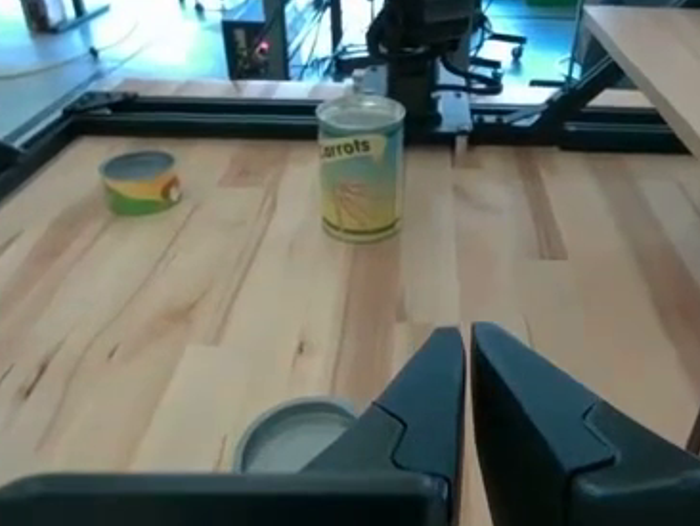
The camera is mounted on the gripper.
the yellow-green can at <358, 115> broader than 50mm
yes
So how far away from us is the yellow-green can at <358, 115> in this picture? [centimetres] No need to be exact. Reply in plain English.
The distance from the camera to the yellow-green can at <358, 115> is 47cm.
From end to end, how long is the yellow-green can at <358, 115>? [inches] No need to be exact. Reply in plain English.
The physical length of the yellow-green can at <358, 115> comes to roughly 5in.
